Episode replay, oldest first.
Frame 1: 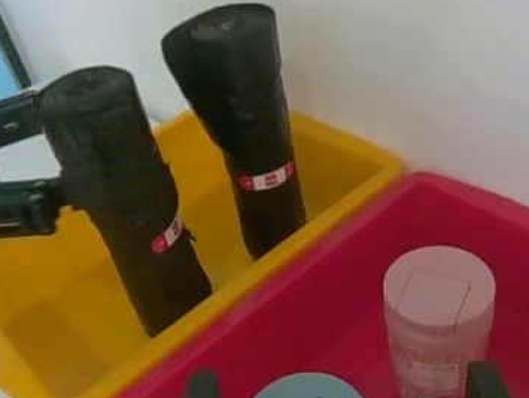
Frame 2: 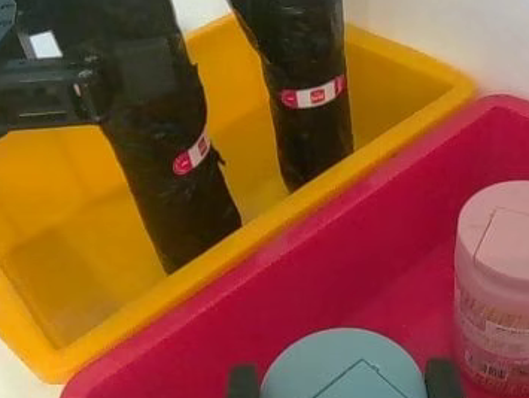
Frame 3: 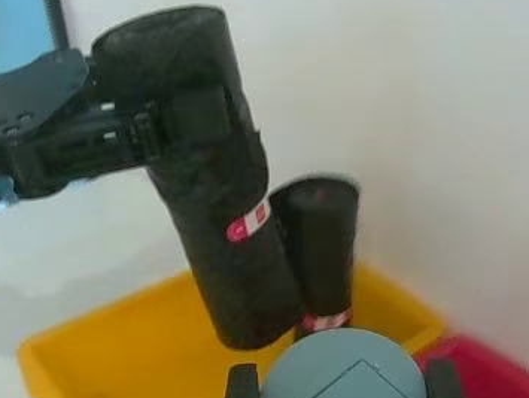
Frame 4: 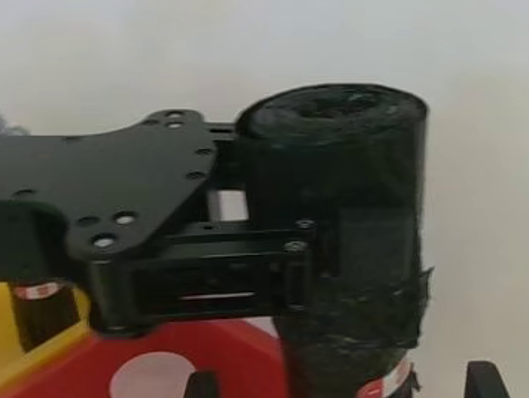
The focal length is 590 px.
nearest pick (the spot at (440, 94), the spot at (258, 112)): The spot at (258, 112).
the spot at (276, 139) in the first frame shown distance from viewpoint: 33.5 cm.
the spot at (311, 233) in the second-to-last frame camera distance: 34.7 cm.
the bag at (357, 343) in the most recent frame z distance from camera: 15.6 cm.
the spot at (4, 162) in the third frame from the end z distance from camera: 33.9 cm.
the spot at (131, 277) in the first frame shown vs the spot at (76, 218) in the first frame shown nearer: The spot at (131, 277) in the first frame shown.
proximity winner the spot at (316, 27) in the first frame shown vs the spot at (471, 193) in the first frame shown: The spot at (471, 193) in the first frame shown.
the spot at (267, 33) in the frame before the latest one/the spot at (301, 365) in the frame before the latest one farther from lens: The spot at (267, 33) in the frame before the latest one.
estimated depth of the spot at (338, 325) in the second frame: 27.1 cm.
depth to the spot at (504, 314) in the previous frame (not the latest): 35.2 cm.
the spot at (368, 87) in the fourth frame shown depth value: 15.9 cm.
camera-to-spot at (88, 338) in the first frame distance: 37.7 cm.
